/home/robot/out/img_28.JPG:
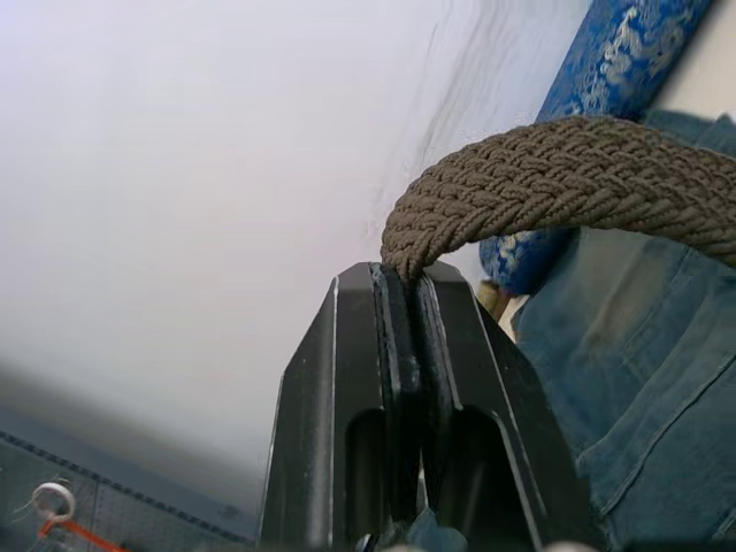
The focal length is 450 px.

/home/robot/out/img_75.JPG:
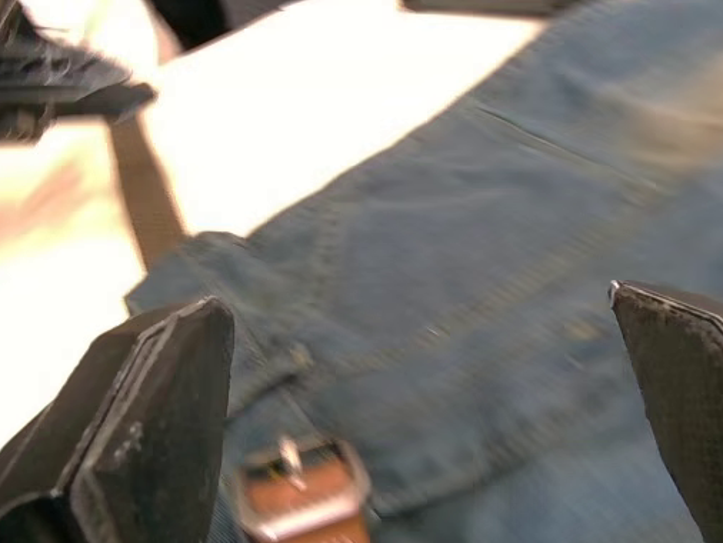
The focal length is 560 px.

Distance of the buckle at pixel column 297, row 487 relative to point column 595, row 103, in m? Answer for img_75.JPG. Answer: 0.293m
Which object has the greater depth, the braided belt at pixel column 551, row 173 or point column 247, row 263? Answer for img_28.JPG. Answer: point column 247, row 263
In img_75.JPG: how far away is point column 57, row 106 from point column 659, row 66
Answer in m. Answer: 0.372m
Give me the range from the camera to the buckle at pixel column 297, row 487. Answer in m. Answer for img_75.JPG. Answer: 0.161m
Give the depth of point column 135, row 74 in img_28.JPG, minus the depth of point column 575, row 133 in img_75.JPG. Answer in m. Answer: 0.374m
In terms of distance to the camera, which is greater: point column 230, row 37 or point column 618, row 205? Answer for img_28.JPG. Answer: point column 230, row 37
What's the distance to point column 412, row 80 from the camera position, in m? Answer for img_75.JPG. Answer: 0.427m
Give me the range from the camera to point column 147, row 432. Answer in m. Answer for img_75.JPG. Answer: 0.062m
